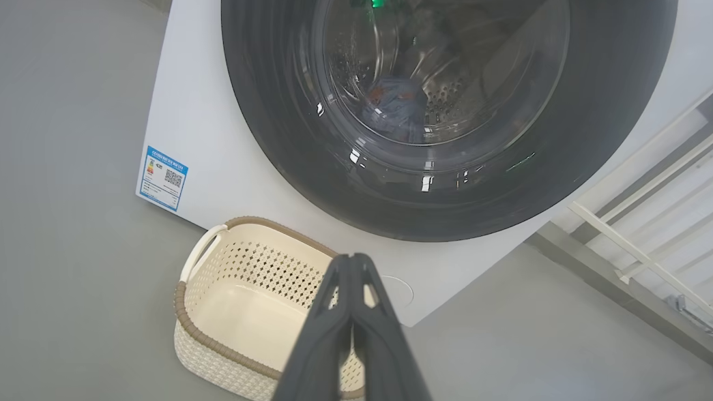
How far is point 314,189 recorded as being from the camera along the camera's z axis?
1.526 feet

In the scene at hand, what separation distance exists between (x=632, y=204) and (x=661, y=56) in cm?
138.7

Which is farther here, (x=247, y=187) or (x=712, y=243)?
(x=712, y=243)

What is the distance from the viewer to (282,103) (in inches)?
16.37

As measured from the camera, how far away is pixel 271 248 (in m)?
0.55

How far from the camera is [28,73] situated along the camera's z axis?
64.6 centimetres

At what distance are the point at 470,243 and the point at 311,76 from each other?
1.158ft

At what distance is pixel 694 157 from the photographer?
1211 millimetres

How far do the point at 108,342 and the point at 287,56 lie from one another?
425 millimetres

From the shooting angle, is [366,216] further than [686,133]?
No

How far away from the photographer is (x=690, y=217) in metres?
1.34

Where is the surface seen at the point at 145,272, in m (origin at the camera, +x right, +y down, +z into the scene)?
(-0.324, 0.111, 0.505)

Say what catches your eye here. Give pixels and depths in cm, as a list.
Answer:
- blue label (162, 177): 54.0 cm

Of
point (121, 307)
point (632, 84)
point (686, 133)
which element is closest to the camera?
point (632, 84)

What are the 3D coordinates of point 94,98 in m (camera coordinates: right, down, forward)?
(-0.565, -0.220, 0.704)

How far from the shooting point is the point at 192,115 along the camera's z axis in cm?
46.8

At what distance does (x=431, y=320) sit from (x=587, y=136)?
1.755 feet

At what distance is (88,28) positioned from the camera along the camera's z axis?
0.81 m
